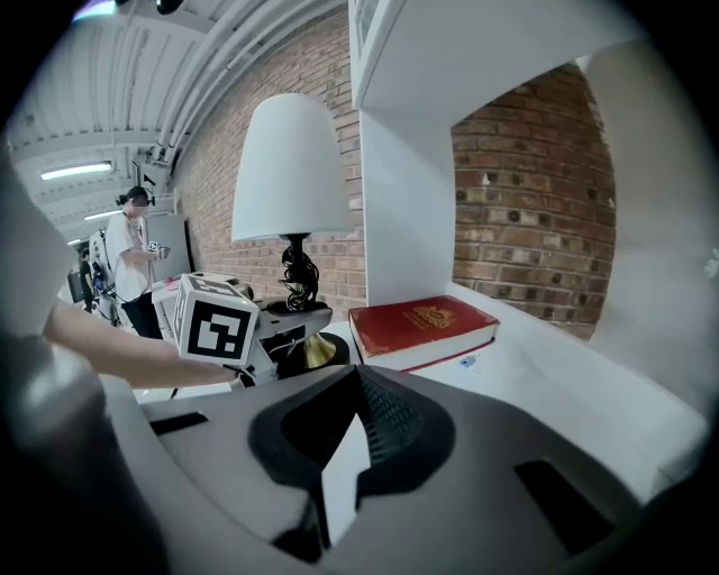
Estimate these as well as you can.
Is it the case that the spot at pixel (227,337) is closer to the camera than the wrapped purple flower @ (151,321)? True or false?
can't see any wrapped purple flower
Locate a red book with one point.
(422,329)
